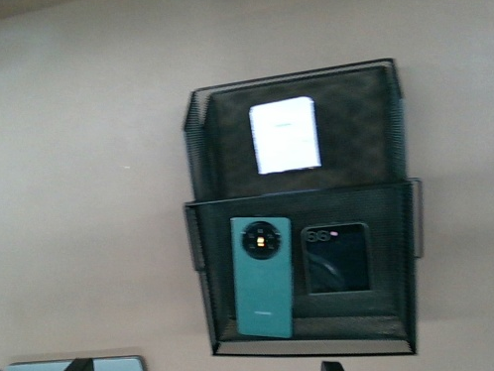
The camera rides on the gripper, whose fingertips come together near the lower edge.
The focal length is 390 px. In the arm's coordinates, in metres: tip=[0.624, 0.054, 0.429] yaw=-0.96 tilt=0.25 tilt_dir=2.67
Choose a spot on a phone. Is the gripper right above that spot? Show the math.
Phone: at (261, 239)
Spot straight below the gripper: (280, 225)
Offset right in the image ≈ -0.023 m
Offset up in the image ≈ -0.018 m
Image right, in the arm's axes = (cos(yaw), sin(yaw)) = (cos(-0.96), sin(-0.96)) = (0.574, -0.819)
Image up, in the arm's axes = (-sin(yaw), cos(yaw)) = (0.819, 0.574)
Move = offset right · image right + offset up · image up = -0.023 · (0.574, -0.819) + (-0.018) · (0.819, 0.574) = (-0.028, 0.009) m
New position = tip + move = (0.624, 0.054) + (-0.028, 0.009) = (0.596, 0.063) m
Length of the move = √((-0.028)² + 0.009²) = 0.029 m
Lined up (within 0.02 m)? 0.029 ≥ 0.02, so no
